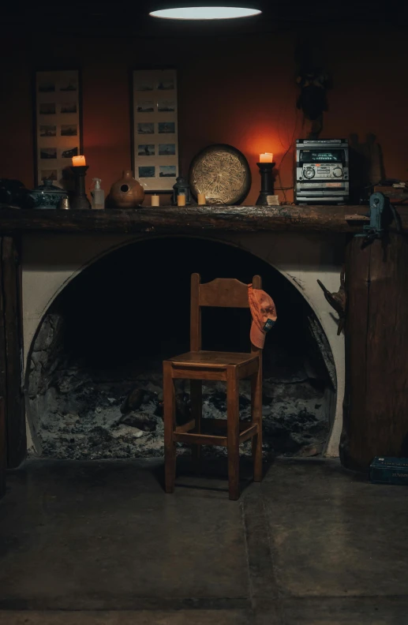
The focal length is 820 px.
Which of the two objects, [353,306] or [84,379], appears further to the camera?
[84,379]

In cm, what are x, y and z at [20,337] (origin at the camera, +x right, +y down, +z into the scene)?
(-110, 15, 490)

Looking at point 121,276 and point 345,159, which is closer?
point 345,159

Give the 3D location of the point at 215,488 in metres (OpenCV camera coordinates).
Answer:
(0.06, 0.95, 4.42)

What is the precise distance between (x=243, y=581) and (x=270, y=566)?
0.60ft

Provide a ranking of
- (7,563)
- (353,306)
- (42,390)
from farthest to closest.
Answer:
(42,390), (353,306), (7,563)

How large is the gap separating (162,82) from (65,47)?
0.65 m

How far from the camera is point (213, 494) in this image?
4332 mm

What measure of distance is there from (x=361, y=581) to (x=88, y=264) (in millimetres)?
2535

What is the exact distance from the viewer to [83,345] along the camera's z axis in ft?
19.7

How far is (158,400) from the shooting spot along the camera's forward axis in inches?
231

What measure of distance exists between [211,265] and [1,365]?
1.80 m

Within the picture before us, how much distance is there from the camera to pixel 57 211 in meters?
4.75

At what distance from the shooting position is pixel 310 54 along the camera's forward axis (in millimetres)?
5008

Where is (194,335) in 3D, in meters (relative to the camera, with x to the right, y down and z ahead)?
(-0.05, 0.13, 4.66)

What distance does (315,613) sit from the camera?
3.02m

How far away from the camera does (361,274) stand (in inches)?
180

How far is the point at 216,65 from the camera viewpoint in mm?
5102

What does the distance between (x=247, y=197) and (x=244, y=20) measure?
1.07 meters

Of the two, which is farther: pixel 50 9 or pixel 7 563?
pixel 50 9

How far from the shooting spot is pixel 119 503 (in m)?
4.20

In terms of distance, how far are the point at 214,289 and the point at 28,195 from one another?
4.10ft

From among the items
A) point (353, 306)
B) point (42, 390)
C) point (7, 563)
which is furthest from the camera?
point (42, 390)
